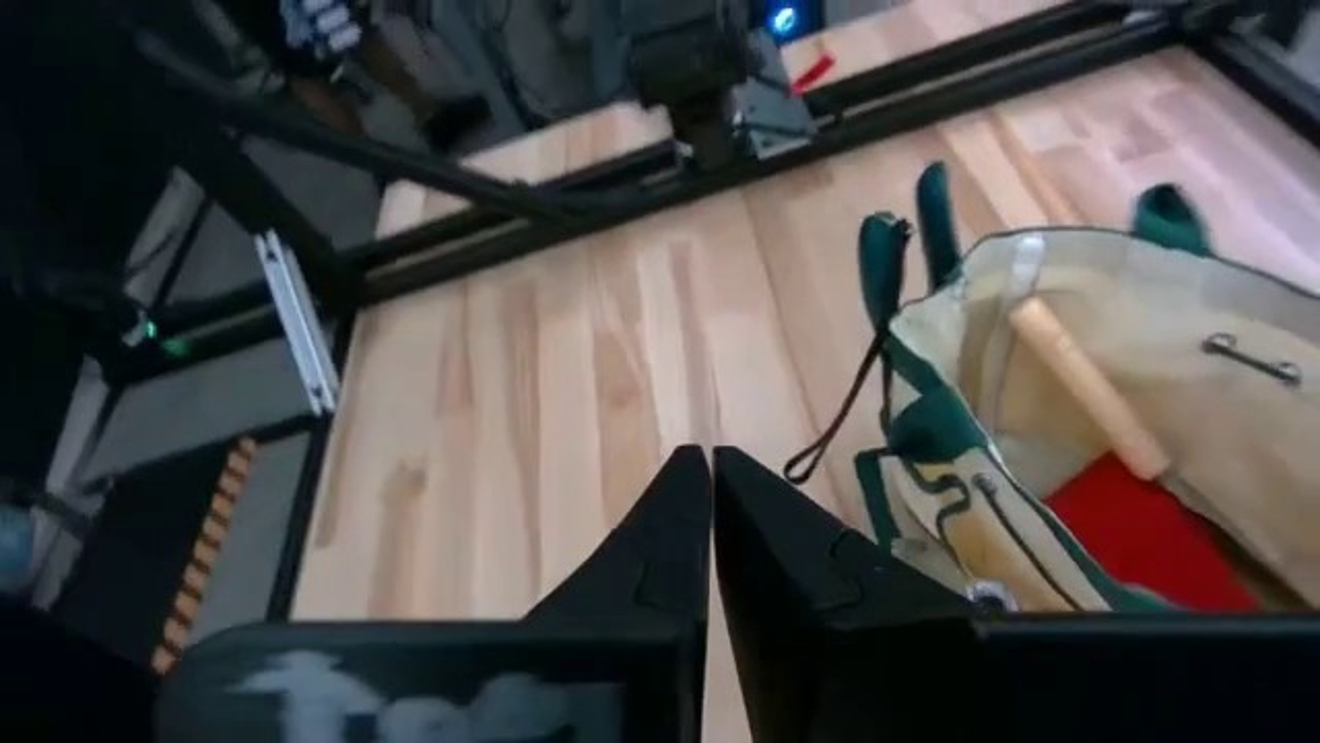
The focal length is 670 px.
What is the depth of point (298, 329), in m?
0.557
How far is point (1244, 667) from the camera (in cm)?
3.5
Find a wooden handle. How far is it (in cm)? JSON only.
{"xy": [1083, 382], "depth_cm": 28.4}
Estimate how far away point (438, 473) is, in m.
0.485
